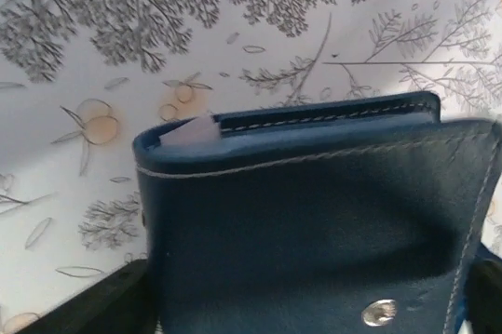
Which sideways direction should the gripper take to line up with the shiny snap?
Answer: Right.
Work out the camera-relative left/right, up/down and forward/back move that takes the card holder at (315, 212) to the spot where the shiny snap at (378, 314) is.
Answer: 1.6 cm to the right, 2.9 cm down, 1.6 cm forward.
